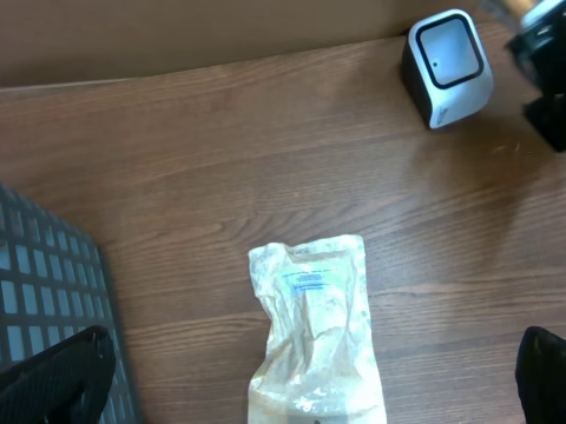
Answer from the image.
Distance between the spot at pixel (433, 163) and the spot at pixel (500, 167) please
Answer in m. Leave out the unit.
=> 0.091
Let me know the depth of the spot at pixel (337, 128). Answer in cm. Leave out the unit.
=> 55.0
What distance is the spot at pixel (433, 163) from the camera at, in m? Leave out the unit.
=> 0.518
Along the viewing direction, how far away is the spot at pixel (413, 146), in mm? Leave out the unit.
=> 528
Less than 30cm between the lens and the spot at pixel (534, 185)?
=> no
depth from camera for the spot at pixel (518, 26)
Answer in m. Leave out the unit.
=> 0.308
